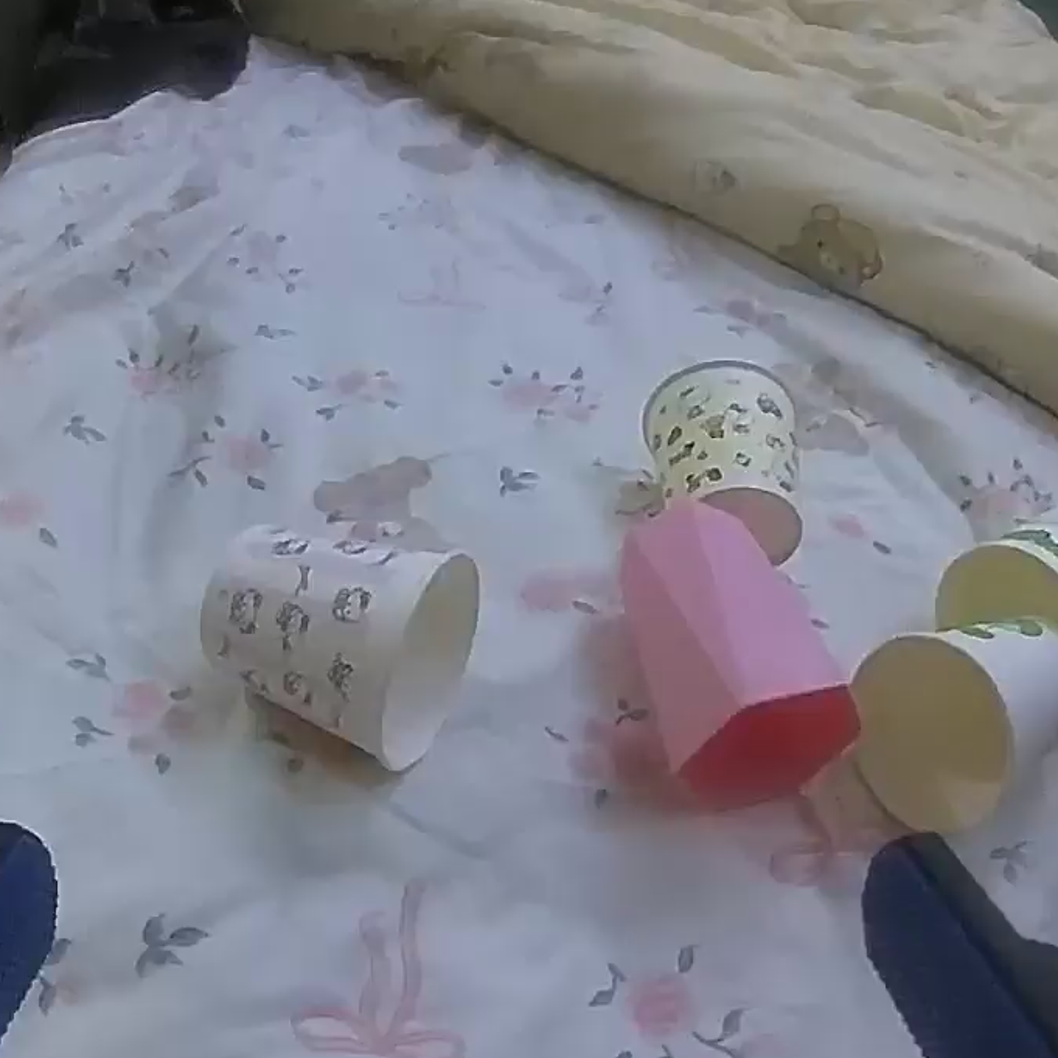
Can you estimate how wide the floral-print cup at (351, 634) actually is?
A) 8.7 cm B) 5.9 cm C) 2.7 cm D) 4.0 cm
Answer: B
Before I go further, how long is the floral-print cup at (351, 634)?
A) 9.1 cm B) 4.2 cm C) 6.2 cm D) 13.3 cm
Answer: A
